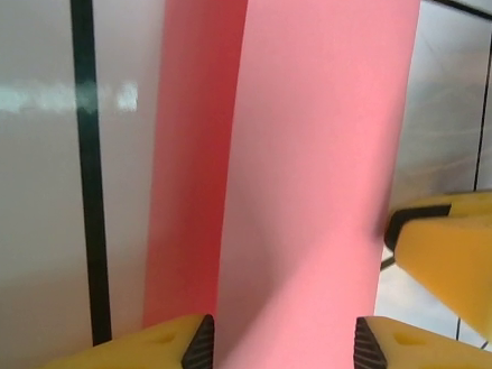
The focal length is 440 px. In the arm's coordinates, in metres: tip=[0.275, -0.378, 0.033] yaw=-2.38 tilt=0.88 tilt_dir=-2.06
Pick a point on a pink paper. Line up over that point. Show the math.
Pink paper: pixel (316, 127)
Going straight down, the gripper lands at: (229, 307)
Offset right in the image ≈ 0.032 m
Offset up in the image ≈ 0.040 m
Image right, in the arm's axes = (cos(yaw), sin(yaw)) = (cos(-2.38), sin(-2.38)) = (-0.724, -0.690)
Image up, in the arm's axes = (-sin(yaw), cos(yaw)) = (0.690, -0.724)
Move = offset right × image right + offset up × image up = 0.032 × (-0.724, -0.690) + 0.040 × (0.690, -0.724) = (0.004, -0.051) m
New position = tip + move = (0.275, -0.378) + (0.004, -0.051) = (0.279, -0.429) m
Distance to move = √(0.004² + (-0.051)²) = 0.051 m
Lined up already (within 0.02 m)? 0.051 ≥ 0.02, so no
